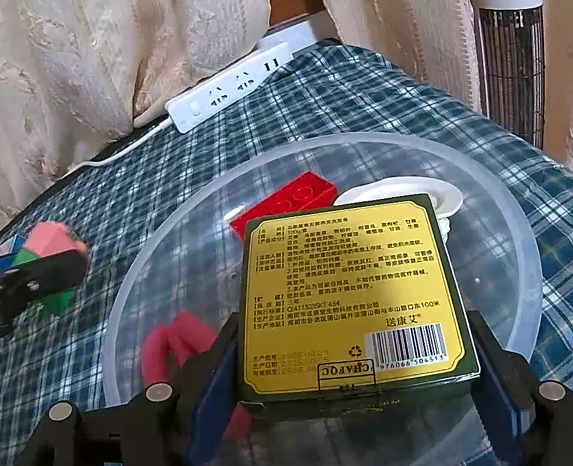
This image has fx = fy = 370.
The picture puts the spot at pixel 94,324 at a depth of 26.1 cm.
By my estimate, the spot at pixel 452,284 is 9.7 cm from the camera.
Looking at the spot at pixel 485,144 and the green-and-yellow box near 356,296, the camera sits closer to the green-and-yellow box near 356,296.
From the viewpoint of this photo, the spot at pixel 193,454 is 6.8 cm away.
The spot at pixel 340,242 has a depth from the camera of 11.5 cm.
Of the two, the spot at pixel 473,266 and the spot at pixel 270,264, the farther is the spot at pixel 473,266.
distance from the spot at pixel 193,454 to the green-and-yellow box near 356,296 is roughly 6.1 cm
